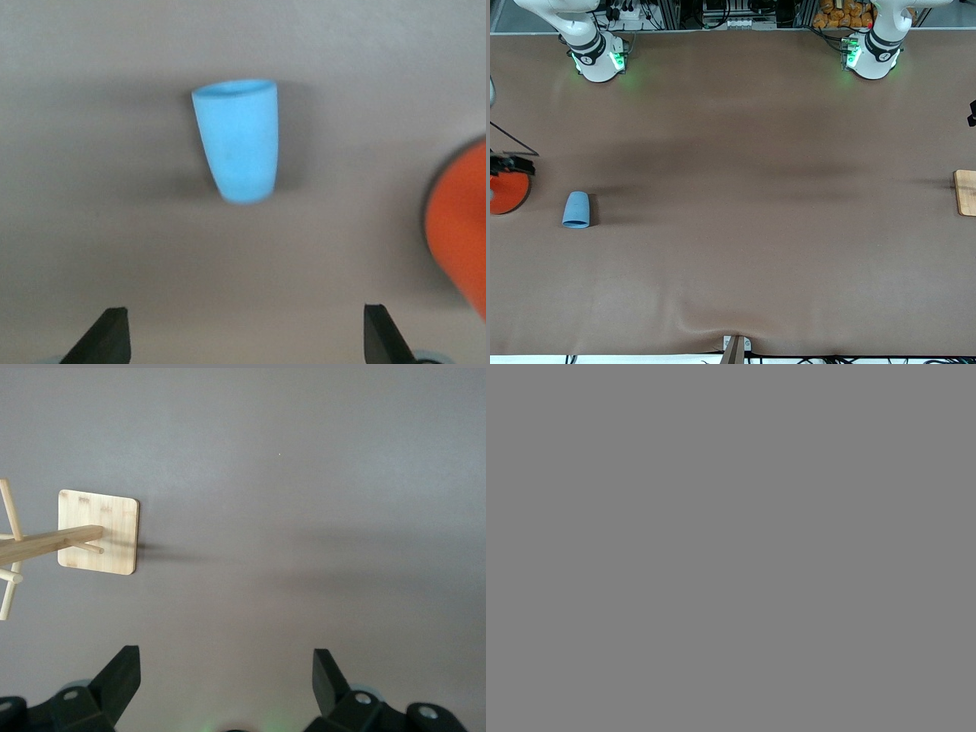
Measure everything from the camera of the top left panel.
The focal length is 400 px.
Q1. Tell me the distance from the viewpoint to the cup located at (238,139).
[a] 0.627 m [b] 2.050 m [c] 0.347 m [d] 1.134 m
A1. c

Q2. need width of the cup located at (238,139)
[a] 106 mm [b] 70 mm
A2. b

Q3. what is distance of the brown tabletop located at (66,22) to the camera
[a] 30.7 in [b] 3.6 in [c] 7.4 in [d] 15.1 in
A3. d

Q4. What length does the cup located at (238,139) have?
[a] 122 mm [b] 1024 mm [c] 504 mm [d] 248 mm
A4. a

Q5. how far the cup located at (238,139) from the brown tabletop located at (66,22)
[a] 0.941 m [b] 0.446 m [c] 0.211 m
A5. c

